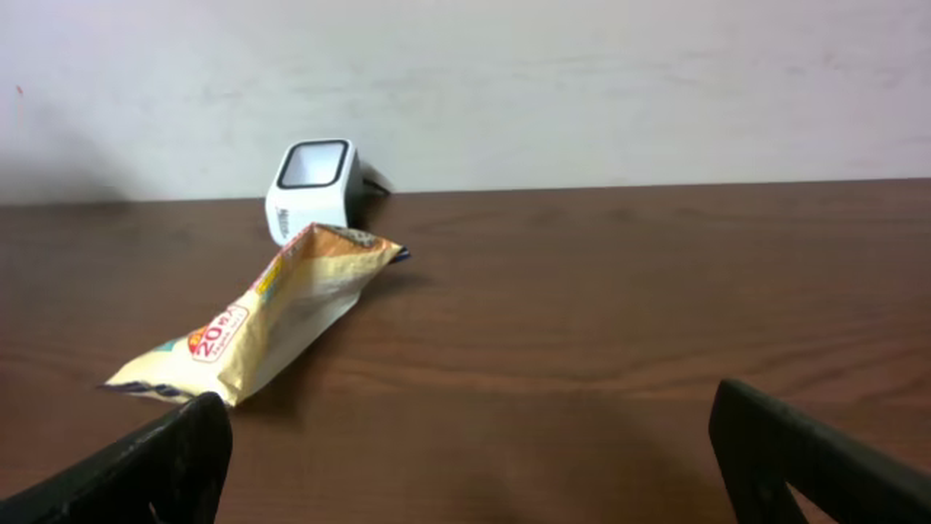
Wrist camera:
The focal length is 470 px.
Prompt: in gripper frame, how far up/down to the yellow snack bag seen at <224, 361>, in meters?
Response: down 0.099 meters

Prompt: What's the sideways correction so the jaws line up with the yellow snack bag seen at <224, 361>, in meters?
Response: left 0.140 meters

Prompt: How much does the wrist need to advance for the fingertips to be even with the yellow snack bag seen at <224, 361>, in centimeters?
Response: 15.5 centimeters

